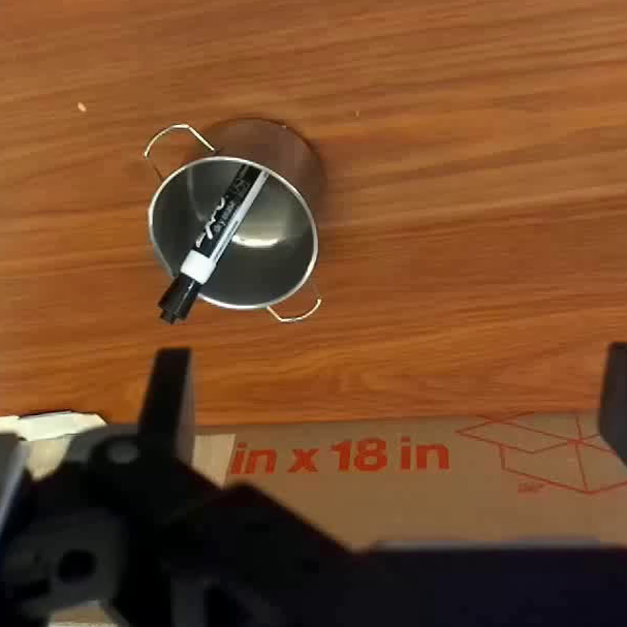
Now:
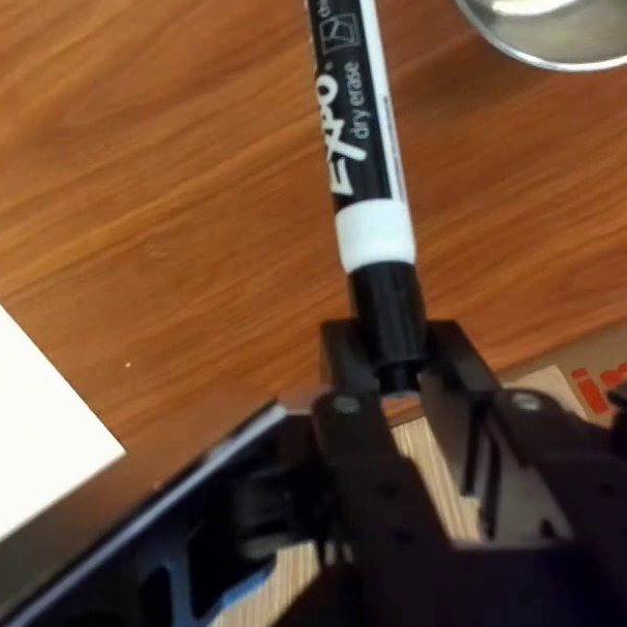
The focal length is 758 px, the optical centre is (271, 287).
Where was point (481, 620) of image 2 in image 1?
on the gripper
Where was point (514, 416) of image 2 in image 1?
on the gripper
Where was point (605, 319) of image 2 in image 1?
[271, 419]
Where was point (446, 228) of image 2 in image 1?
[182, 336]
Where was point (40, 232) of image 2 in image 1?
out of view
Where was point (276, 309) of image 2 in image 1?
[72, 344]
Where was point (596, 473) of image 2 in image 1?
on the gripper
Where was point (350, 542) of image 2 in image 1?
on the gripper
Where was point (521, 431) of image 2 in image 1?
on the gripper
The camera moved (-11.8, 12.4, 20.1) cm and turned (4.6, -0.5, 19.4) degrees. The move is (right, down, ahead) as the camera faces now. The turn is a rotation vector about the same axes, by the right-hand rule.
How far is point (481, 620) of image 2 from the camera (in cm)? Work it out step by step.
In image 1: it moves with the camera, so can't triangulate
Depth by eye ≈ 7.5 cm
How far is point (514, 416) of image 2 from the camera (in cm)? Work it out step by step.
In image 1: it moves with the camera, so can't triangulate
Depth by eye ≈ 12.5 cm
